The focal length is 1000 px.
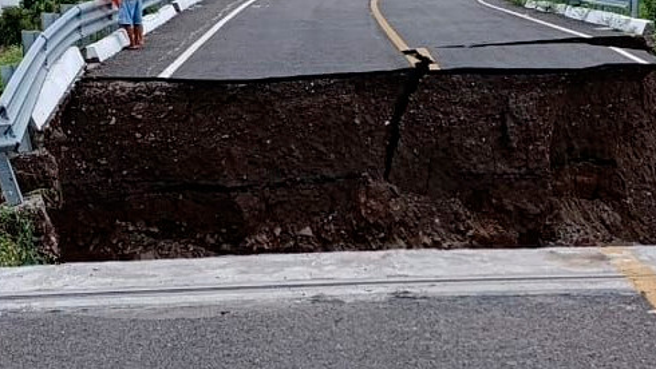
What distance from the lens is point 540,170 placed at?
11.6 meters

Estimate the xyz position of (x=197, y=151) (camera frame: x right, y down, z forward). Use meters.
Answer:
(-1.39, -0.35, 10.60)

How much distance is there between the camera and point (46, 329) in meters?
4.34

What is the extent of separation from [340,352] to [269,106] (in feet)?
23.3

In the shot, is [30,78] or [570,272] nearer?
[570,272]

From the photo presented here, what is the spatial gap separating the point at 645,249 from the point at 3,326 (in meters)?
3.39

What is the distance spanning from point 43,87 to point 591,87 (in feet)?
21.6

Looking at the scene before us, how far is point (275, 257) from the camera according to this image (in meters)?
5.32

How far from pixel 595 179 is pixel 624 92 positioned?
1.22m

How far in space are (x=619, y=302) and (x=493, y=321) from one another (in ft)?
2.12

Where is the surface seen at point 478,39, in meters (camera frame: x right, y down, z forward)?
(2.24, -2.16, 15.04)

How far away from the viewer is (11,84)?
8.26 meters

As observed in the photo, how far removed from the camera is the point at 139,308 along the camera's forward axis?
4.61m

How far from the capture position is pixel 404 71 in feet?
38.2

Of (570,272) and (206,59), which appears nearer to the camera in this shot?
(570,272)

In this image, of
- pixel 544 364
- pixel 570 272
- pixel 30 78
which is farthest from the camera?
pixel 30 78

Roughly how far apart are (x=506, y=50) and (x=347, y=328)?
393 inches

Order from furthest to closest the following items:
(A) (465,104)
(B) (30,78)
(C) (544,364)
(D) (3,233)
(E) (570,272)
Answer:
(A) (465,104)
(B) (30,78)
(D) (3,233)
(E) (570,272)
(C) (544,364)

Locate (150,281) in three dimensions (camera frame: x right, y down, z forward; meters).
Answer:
(-0.88, 0.48, 4.97)

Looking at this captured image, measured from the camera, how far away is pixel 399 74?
1163cm

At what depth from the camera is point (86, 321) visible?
4.45m

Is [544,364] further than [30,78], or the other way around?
[30,78]

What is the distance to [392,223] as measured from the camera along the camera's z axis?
10.8 metres
